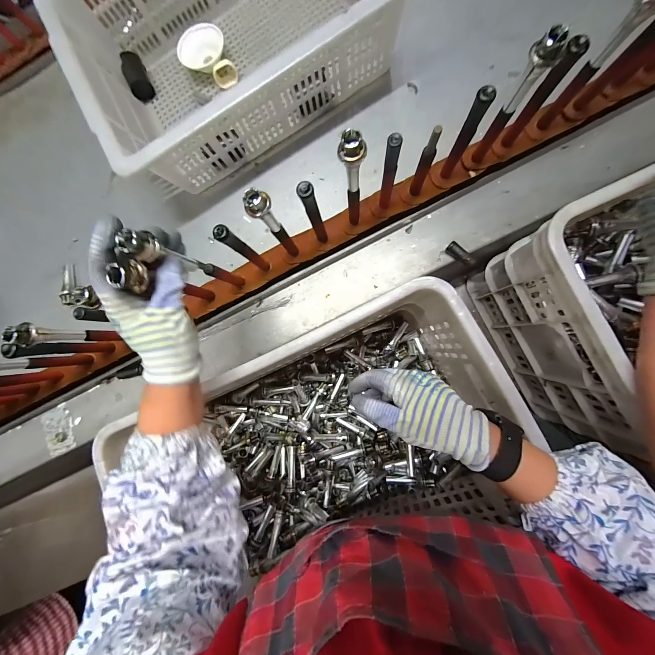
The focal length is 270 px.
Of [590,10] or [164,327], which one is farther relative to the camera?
[590,10]

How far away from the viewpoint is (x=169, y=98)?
541 mm

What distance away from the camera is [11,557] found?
80.5 centimetres

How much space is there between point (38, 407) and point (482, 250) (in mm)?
901

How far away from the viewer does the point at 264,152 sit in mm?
505

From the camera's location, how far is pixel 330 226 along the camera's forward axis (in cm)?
44.5

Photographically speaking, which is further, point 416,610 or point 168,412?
point 168,412

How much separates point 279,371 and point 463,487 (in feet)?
1.256

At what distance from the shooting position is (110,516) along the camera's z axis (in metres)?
0.253

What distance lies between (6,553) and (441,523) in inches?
49.64

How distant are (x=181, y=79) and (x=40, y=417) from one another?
2.337ft

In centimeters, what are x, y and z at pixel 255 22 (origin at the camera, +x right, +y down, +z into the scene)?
(-14.2, -60.4, 54.3)

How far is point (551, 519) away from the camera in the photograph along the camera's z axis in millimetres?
251

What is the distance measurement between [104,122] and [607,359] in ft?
2.398

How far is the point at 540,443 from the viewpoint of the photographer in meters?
0.308

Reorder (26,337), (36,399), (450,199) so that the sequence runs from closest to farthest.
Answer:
(26,337), (450,199), (36,399)

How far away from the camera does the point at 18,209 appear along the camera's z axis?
601 millimetres

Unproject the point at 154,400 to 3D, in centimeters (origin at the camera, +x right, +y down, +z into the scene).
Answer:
(-17.1, 7.2, 27.2)

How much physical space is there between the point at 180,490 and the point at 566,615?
12.09 inches

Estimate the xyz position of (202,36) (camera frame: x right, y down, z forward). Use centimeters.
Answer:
(-22.9, -53.3, 50.4)

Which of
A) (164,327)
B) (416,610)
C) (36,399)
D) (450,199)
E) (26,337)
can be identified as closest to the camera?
(416,610)

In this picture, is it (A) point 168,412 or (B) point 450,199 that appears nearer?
(A) point 168,412

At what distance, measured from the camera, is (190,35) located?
504 mm
